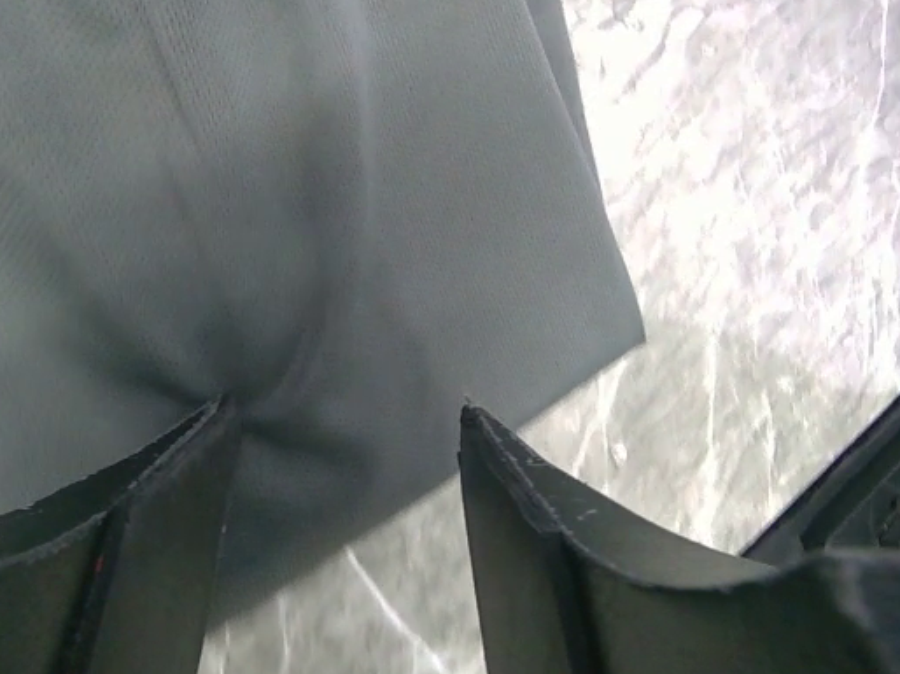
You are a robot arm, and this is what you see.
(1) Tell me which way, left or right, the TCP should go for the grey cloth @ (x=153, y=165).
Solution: Left
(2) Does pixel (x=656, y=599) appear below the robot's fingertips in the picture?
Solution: Yes
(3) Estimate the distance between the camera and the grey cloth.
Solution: Approx. 140 mm
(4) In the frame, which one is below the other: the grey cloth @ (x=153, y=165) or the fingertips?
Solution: The fingertips
